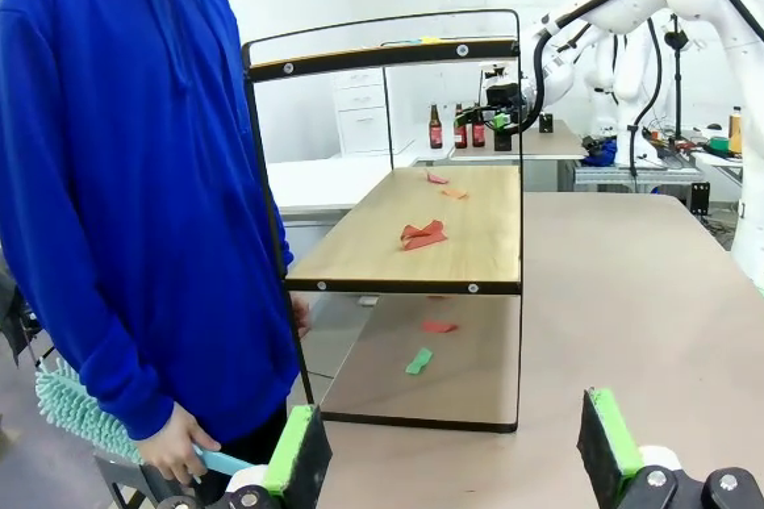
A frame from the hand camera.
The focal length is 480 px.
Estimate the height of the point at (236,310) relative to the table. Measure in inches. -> Its height is 1.5 in.
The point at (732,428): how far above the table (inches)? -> Its height is 0.0 in.
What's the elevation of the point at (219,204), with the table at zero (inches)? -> It's 7.1 in up.
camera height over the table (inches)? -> The camera is at 12.8 in.
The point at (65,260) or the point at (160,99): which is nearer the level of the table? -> The point at (65,260) is lower.
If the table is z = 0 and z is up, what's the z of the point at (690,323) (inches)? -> Its height is 0.0 in.
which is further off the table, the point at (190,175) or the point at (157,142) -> It's the point at (157,142).
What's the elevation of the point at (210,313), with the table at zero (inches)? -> Its height is 2.1 in.
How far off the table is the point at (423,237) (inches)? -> It's 6.5 in up.
